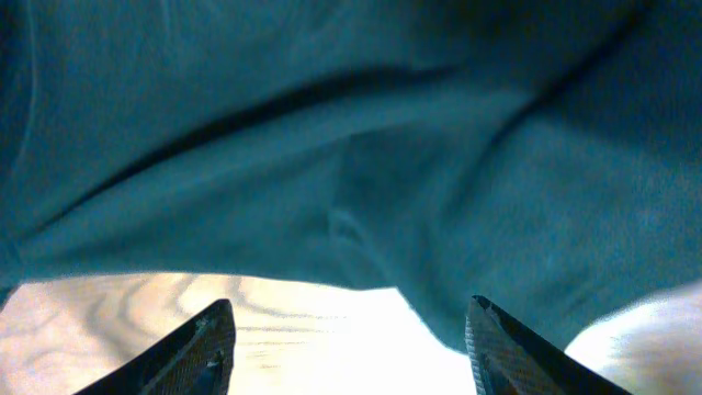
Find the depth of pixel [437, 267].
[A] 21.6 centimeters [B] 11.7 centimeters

A

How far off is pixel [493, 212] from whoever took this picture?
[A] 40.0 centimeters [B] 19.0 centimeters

B

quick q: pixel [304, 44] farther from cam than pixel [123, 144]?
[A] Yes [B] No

B

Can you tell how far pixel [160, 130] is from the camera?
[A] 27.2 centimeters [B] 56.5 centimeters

A

